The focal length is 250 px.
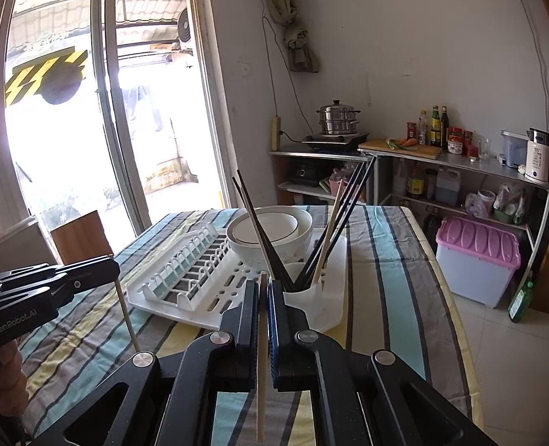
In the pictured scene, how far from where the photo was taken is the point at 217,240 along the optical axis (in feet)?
1.865

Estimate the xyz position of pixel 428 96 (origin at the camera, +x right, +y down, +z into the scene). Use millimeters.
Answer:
(984, -796, 1195)

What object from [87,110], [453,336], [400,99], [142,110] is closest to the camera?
[453,336]

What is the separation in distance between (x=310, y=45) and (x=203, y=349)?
6.774ft

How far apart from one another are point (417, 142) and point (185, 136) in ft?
7.918

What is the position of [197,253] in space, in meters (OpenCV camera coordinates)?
(-0.165, 0.067, 0.517)

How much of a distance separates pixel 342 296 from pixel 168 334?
26.6 cm

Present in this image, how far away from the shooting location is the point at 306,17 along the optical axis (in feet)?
4.668

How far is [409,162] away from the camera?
4.478 feet

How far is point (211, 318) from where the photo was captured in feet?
1.125

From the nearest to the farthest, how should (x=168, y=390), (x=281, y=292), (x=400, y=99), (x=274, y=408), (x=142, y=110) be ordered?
1. (x=168, y=390)
2. (x=281, y=292)
3. (x=274, y=408)
4. (x=400, y=99)
5. (x=142, y=110)

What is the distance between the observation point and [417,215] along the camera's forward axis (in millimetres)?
1480

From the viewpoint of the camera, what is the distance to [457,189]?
1171 millimetres

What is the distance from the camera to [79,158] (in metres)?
0.961

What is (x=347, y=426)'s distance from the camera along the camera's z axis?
41mm

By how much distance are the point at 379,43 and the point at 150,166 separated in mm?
2654

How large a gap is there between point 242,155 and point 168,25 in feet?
8.029

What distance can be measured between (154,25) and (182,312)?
3.386m

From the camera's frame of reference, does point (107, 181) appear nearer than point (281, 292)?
No

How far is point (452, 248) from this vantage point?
1.022 meters

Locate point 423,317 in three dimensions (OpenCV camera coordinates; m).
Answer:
(0.217, 0.134, 0.293)

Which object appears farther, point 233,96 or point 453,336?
point 233,96

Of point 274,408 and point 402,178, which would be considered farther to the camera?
point 402,178
